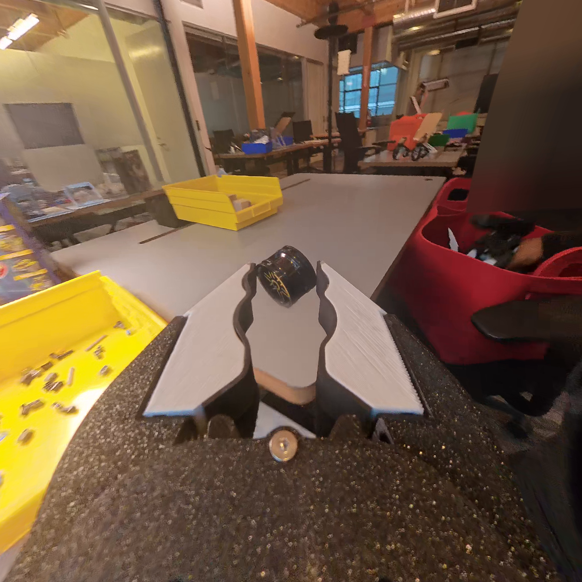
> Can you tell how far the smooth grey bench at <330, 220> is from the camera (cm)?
68.1 cm
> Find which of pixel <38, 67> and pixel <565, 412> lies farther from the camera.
Pixel <38, 67>
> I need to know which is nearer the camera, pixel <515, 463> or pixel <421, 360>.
Pixel <421, 360>
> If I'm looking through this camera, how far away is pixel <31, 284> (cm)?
47.6 cm
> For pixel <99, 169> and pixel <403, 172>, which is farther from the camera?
Pixel <403, 172>
